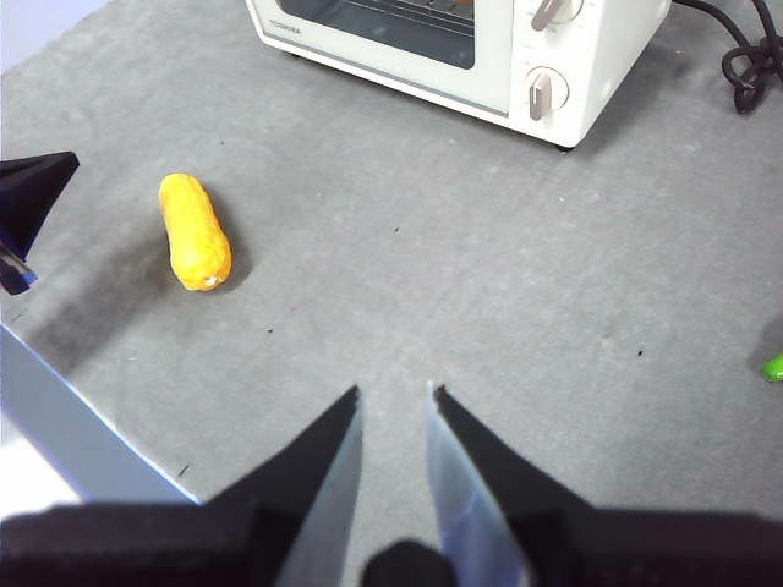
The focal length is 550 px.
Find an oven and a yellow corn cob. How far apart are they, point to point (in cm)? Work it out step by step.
Oven: at (575, 50), depth ≈ 38.7 cm
Yellow corn cob: at (193, 231), depth ≈ 44.5 cm
Difference in the image plane ≈ 31.3 cm
Depth difference = 44.5 - 38.7 = 5.8 cm
Distance = √(difference in the image plane² + depth difference²) = √(31.3² + 5.8²) = 31.8 cm
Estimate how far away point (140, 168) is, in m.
0.546
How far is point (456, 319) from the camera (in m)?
0.420
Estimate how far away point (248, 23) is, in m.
0.657
